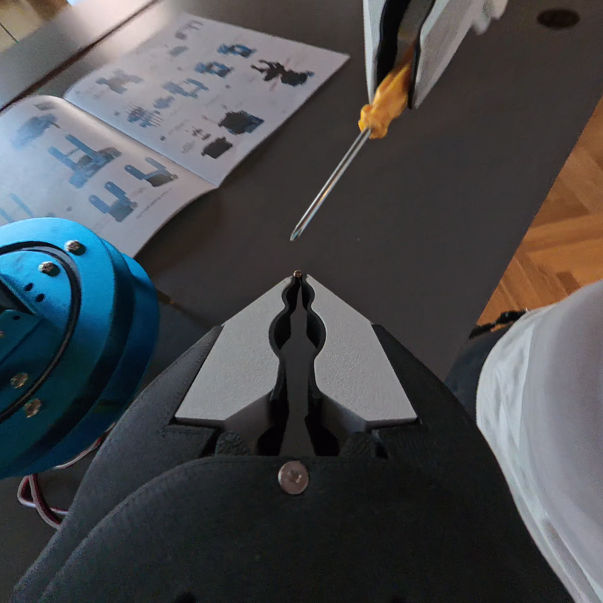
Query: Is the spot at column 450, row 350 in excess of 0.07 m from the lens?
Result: Yes
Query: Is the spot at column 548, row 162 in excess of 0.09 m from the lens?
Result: Yes
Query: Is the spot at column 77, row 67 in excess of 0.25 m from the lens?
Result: Yes
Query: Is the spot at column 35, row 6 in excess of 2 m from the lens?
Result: Yes
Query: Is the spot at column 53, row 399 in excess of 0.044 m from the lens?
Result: Yes
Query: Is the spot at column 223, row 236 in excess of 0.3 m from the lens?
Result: No
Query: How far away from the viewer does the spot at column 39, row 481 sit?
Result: Roughly 0.156 m
